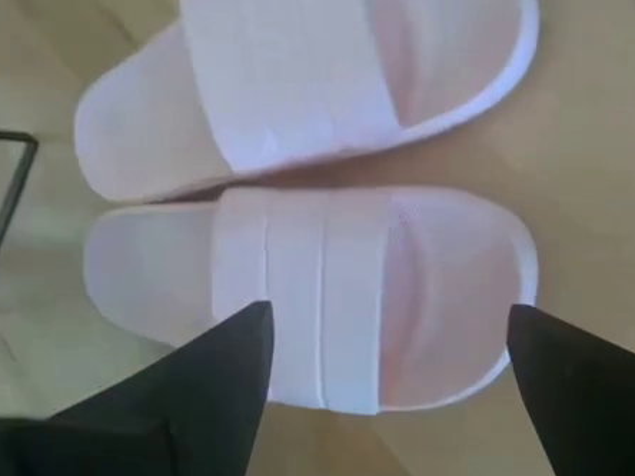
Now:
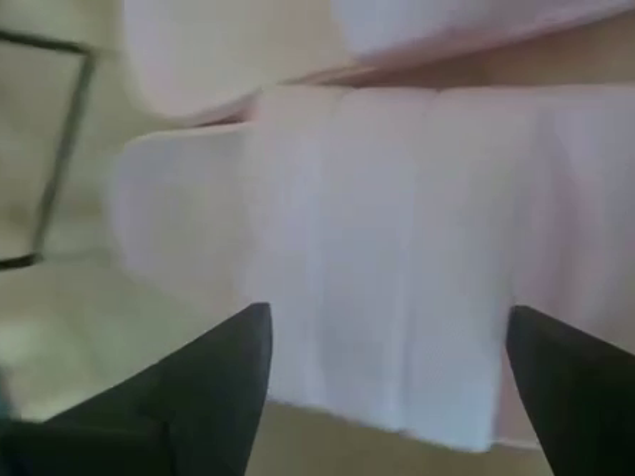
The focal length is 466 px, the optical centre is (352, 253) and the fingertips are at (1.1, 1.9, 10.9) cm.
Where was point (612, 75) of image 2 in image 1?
[419, 179]
